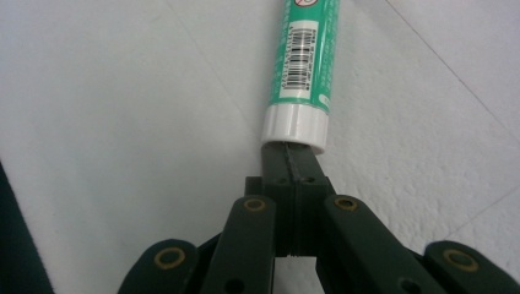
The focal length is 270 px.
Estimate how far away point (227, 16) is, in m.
0.14
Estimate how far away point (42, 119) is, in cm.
13.0
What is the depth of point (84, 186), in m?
0.12
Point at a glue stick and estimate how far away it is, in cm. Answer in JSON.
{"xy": [297, 114], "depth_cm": 9.8}
